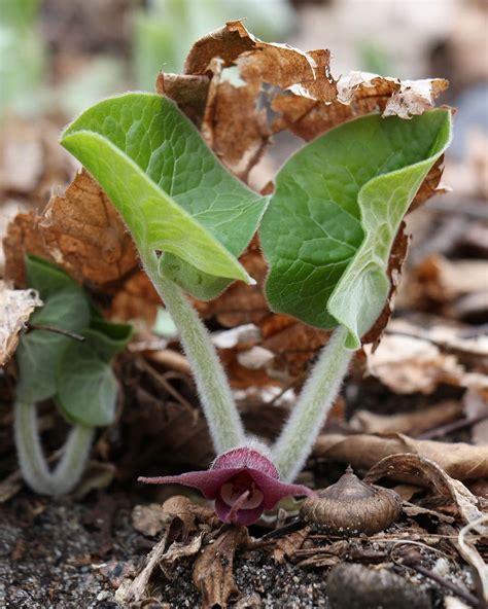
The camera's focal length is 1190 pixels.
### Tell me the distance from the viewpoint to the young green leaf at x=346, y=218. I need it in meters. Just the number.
0.242

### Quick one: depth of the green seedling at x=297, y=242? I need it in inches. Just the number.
9.4

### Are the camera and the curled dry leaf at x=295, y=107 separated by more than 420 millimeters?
no

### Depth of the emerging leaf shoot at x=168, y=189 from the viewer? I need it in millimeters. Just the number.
235

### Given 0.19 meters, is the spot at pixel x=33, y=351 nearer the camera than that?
no

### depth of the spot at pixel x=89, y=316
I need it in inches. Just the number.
10.2

